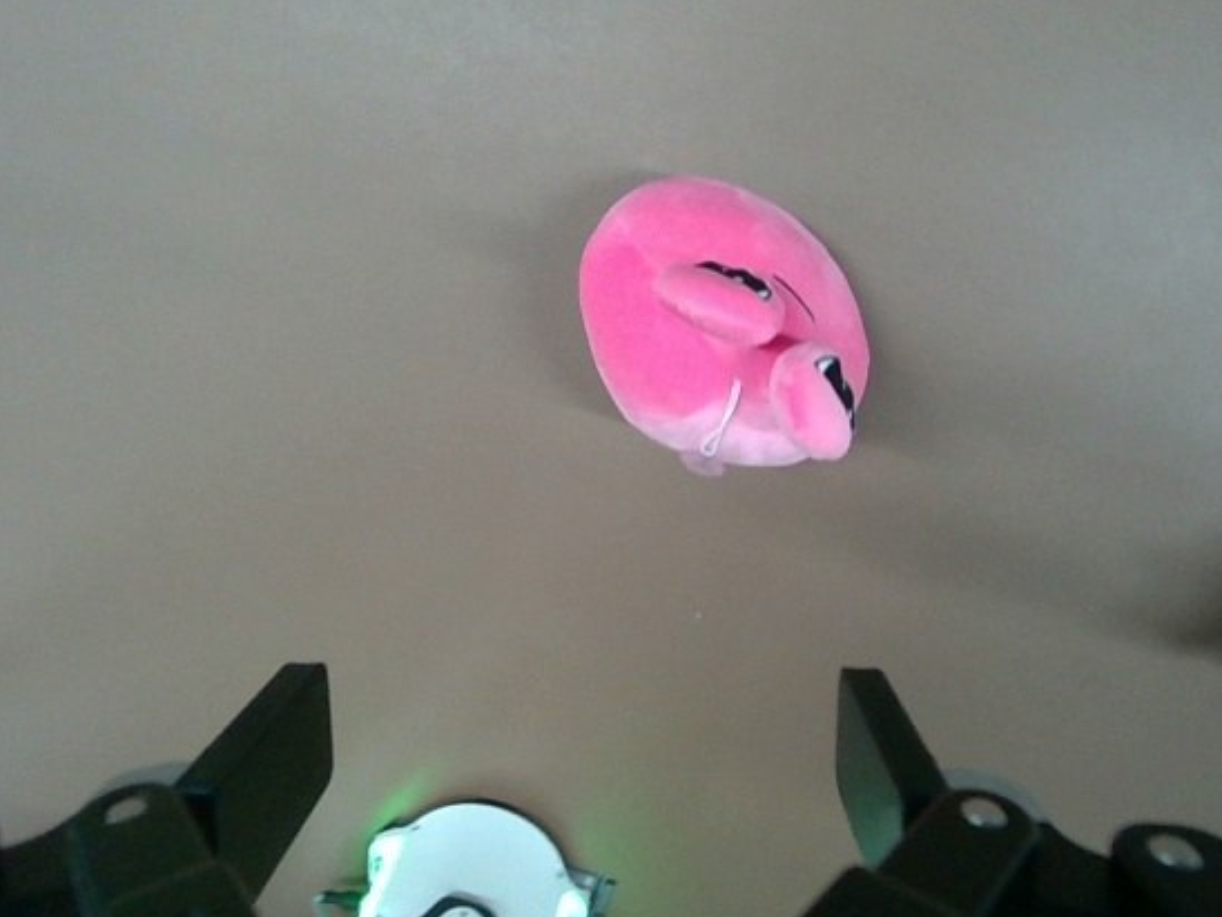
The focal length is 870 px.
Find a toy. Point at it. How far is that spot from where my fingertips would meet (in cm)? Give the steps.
Where the fingertips would meet: at (585, 722), depth ≈ 16.4 cm
Toy: at (725, 329), depth ≈ 39.4 cm
Ahead = object depth - fingertip depth = 39.4 - 16.4 = 23.0 cm
Right of the fingertips ≈ 4.9 cm
Down from the fingertips ≈ -9.2 cm
Total distance = √(ahead² + right² + down²) = √(23.0² + 4.9² + (-9.2)²) = 25.3 cm
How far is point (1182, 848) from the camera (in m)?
0.097
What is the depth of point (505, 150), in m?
0.545
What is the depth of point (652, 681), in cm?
63.3
